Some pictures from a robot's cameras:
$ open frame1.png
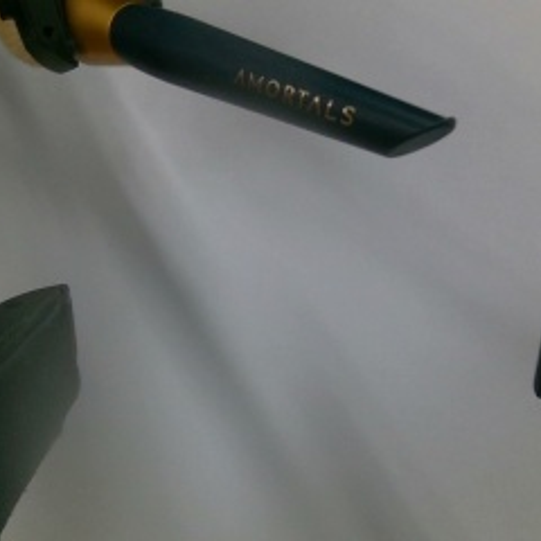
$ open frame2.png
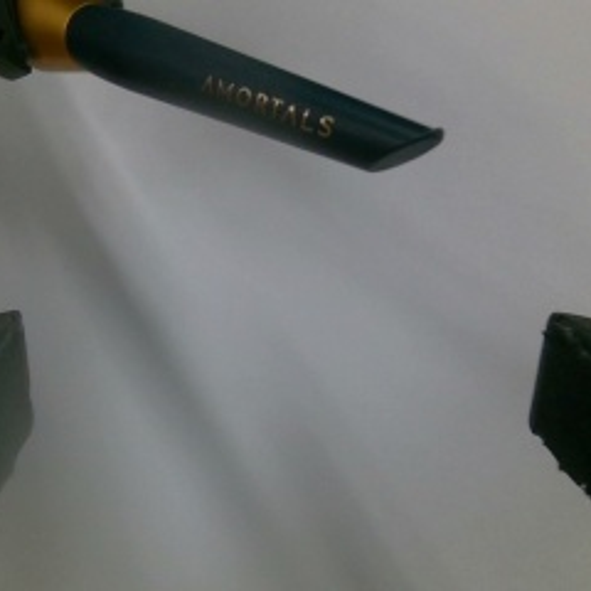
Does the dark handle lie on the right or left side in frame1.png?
left
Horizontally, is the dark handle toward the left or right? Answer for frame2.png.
left
